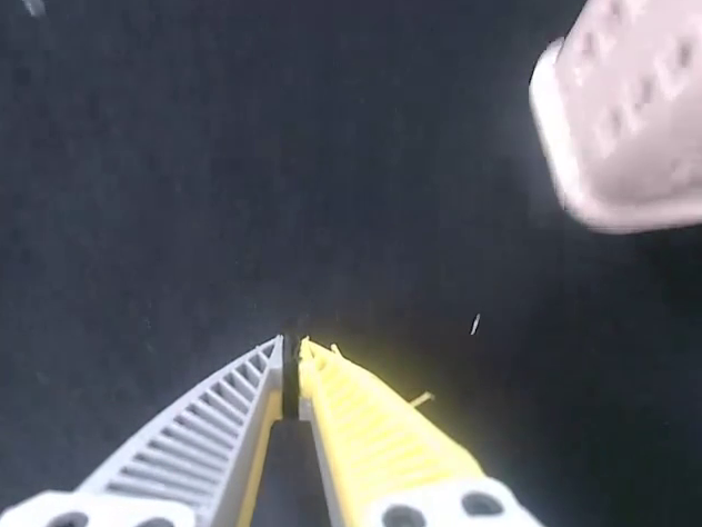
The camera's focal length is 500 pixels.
the point at (640, 350) → the point at (263, 162) length (mm): 141
the point at (118, 495) → the point at (154, 447) length (mm): 13
the point at (530, 192) → the point at (198, 443) length (mm): 139
